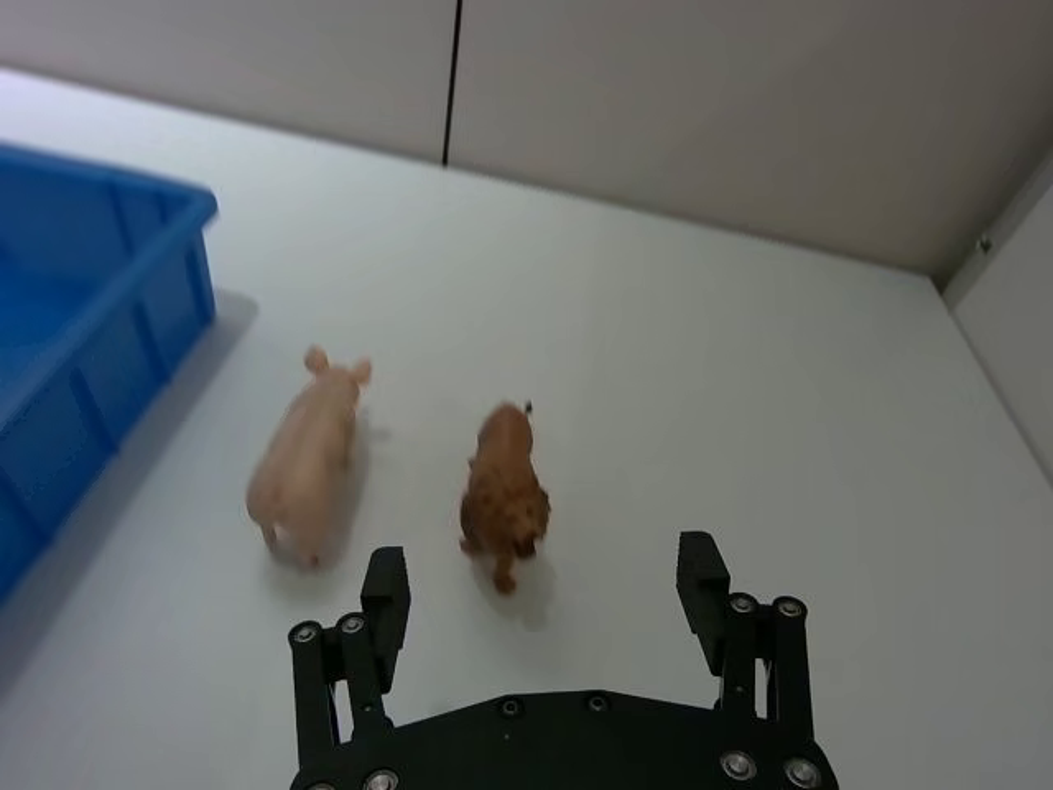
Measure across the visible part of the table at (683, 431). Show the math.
Real span ≈ 48.7 cm
Opposite edges: (135, 431), (1017, 431)
Span in pixels = 1017 - 135 = 882 px
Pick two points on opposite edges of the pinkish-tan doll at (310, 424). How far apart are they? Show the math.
Real span ≈ 8.8 cm
Opposite edges: (284, 554), (325, 353)
Span in pixels = √((325 - 284)² + (554 - 353)²) = 205 px
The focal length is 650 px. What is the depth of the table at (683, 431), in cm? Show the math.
Distance = focal length × real span / span in pixels = 650 × 48.7 / 882 = 35.9 cm
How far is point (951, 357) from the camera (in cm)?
43.4
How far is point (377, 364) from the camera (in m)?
0.35
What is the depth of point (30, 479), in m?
0.23
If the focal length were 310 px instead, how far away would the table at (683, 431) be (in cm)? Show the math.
Distance = focal length × real span / span in pixels = 310 × 48.7 / 882 = 17.1 cm
